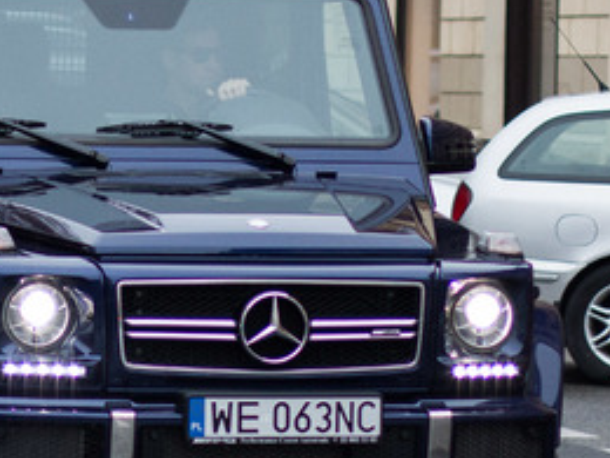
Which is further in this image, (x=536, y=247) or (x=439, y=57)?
(x=439, y=57)

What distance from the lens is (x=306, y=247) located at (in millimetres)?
7600

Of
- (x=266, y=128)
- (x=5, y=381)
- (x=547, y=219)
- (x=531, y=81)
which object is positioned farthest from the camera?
(x=531, y=81)

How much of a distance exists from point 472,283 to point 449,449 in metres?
0.44

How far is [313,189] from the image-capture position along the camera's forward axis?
8311 mm

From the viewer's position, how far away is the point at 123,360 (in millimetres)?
7449

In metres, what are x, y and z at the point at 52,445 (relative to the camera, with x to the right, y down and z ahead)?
(-0.62, 0.53, 7.38)

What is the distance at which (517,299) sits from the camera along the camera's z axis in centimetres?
781

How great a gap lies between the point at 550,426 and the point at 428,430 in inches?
15.8

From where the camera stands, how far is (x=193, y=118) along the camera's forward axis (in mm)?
8693

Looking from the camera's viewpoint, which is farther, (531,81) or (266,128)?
(531,81)

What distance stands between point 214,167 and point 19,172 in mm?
555

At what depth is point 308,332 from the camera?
7536 millimetres

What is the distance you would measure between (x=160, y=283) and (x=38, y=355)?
0.35m

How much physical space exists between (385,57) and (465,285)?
4.80 ft

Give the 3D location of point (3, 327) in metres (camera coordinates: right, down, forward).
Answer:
(-0.75, 0.25, 7.42)

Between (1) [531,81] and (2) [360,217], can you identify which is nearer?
(2) [360,217]

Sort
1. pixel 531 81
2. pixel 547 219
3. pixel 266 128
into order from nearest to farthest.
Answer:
pixel 266 128, pixel 547 219, pixel 531 81

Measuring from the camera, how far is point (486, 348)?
25.4 feet

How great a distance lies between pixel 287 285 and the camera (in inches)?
296

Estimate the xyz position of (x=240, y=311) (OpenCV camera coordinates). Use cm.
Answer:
(-16, 21, 750)

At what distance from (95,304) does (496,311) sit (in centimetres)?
106

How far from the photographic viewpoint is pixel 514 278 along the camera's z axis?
25.6 ft
